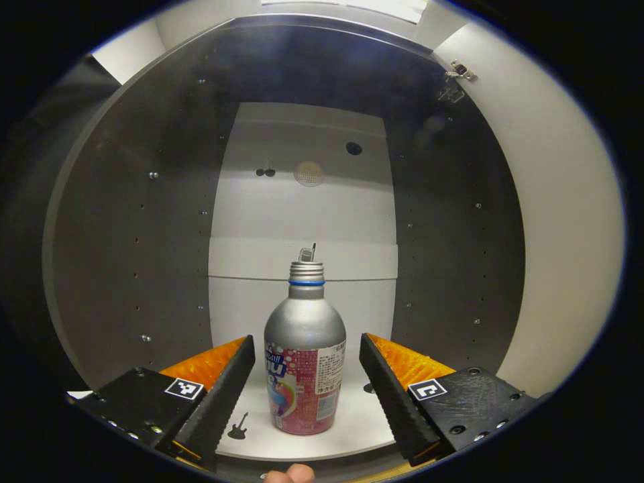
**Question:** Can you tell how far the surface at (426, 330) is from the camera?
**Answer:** The surface at (426, 330) sits about 26.7 cm away.

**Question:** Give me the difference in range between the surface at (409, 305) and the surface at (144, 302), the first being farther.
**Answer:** Close to 19.3 cm.

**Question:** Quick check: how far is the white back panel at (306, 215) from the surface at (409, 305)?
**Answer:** Straight line: 24.1 cm.

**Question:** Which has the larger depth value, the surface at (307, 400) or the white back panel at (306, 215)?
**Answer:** The white back panel at (306, 215) is deeper.

